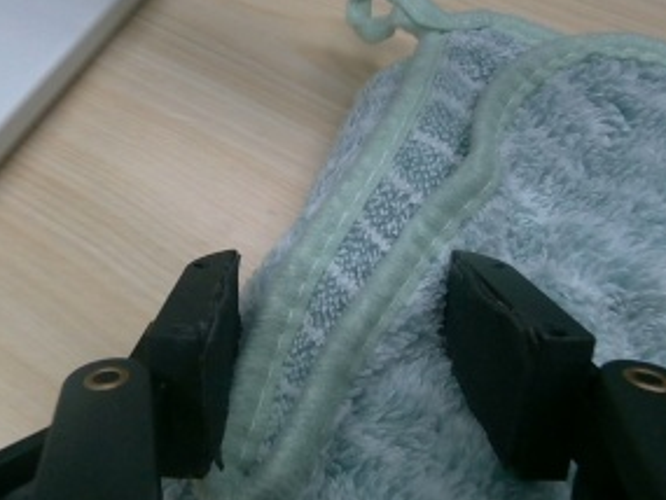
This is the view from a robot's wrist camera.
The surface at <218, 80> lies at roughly 17cm from the camera.
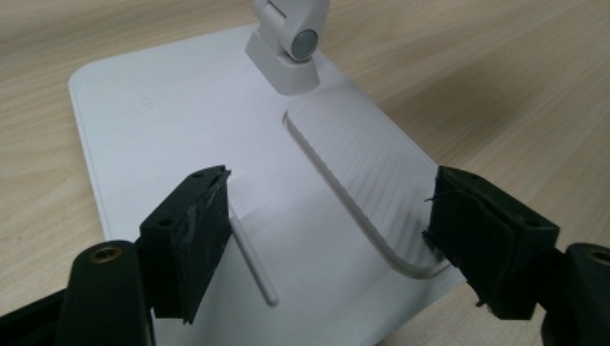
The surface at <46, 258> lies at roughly 11cm from the camera.
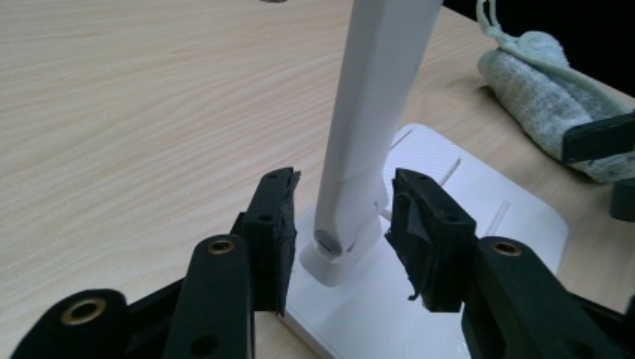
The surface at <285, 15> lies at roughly 38cm from the camera.
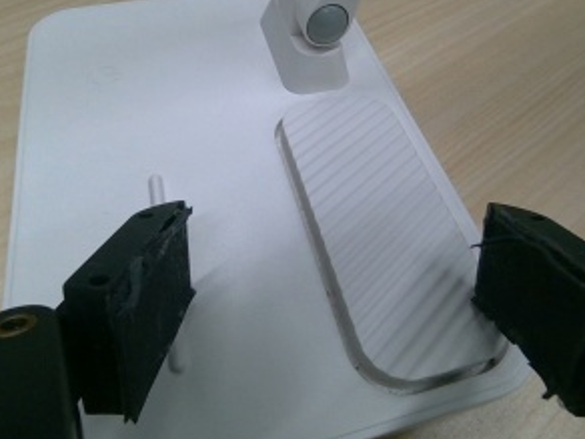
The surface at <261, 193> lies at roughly 14cm from the camera.
